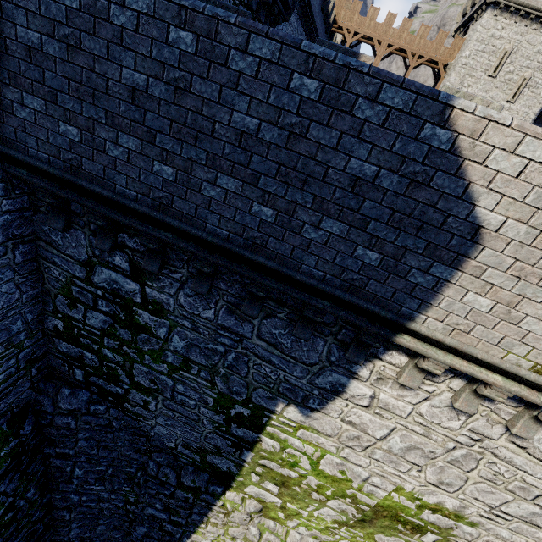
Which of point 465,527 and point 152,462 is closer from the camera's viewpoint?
point 465,527

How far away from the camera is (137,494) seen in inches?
337

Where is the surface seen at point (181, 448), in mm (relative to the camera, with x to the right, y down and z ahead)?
(-2522, 5007, 7648)

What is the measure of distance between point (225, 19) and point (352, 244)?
2.88 metres

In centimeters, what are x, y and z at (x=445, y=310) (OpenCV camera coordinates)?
(233, 53, 363)

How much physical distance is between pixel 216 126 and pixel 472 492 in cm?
834

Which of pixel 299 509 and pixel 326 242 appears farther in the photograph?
pixel 299 509

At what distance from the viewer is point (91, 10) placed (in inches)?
124

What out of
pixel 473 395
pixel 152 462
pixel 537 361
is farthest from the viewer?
pixel 152 462

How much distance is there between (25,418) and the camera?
283 inches

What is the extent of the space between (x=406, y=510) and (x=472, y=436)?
2948 mm

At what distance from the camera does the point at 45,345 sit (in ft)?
23.2

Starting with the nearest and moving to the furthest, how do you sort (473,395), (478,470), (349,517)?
(473,395)
(478,470)
(349,517)

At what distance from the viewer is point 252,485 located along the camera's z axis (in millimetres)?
7566

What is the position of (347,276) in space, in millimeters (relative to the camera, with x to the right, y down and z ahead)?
(1066, 77, 3770)

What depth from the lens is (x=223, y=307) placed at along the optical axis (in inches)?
204

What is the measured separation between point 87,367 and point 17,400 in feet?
6.10

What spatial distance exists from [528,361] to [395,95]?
12.6 ft

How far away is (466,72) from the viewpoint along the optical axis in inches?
1132

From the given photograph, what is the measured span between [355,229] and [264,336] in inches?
109

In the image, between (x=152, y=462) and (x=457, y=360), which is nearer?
(x=457, y=360)

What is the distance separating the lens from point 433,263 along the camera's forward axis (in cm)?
342

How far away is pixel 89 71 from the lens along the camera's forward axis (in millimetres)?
3453
